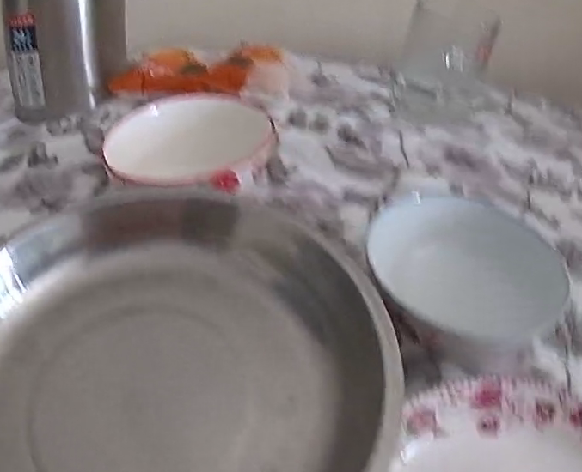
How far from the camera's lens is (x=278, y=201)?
386 millimetres

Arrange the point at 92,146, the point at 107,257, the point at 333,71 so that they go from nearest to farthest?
the point at 107,257, the point at 92,146, the point at 333,71

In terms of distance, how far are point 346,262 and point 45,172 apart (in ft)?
0.977

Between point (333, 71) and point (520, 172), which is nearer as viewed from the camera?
point (520, 172)

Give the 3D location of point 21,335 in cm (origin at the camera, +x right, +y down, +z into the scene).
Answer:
(-14.7, 4.1, 25.4)

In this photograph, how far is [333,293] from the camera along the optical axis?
25.2 cm

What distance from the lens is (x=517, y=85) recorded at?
0.619 meters

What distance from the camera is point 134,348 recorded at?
0.253 m

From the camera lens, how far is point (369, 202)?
1.270 feet

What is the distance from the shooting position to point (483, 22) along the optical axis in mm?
427

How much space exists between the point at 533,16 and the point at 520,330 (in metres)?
0.475

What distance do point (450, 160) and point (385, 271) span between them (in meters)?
0.196

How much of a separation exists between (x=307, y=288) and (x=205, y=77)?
29.7 centimetres

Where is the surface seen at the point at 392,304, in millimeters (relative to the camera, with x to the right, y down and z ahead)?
(48, 33, 248)

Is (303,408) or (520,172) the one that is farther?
(520,172)

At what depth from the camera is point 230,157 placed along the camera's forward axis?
386 millimetres

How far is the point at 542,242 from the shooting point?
0.286 metres

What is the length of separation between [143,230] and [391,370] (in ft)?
0.535

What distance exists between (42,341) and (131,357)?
53mm

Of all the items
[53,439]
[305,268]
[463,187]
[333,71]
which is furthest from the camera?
[333,71]

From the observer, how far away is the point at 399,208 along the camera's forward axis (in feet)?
0.987

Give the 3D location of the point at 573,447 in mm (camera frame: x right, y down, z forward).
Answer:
(144, 105, 225)

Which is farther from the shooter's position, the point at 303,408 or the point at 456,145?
the point at 456,145
